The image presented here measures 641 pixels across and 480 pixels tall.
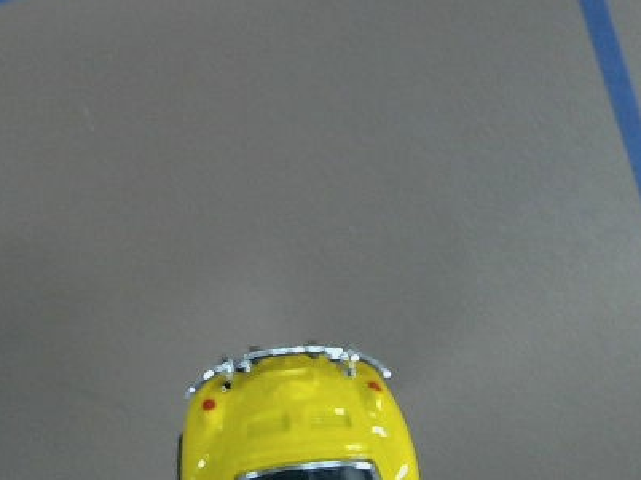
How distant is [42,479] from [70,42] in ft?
0.547

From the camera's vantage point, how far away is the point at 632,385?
0.312 meters

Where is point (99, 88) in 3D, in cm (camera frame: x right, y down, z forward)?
(-8.2, -5.7, 26.8)

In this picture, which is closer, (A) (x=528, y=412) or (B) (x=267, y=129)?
(B) (x=267, y=129)

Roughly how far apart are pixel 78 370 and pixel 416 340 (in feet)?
0.433

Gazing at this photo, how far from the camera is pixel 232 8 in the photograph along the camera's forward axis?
275 mm

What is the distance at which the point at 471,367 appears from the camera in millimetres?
300

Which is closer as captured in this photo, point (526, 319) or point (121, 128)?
point (121, 128)

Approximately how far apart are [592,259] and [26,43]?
0.235m

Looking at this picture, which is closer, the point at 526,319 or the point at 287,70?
the point at 287,70

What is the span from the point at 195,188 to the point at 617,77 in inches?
6.75

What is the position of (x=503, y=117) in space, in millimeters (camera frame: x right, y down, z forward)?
(71, -48, 296)

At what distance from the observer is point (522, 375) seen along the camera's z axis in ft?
0.996

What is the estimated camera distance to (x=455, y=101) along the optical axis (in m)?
0.292

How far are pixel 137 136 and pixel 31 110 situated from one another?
1.59 inches

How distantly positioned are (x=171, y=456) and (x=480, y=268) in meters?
0.142

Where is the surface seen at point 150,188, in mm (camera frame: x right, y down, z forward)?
(-64, -19, 274)

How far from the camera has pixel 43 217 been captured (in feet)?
0.878

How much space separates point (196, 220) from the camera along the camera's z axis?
10.94 inches

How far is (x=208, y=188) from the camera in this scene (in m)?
0.278

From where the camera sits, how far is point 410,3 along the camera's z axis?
286 millimetres
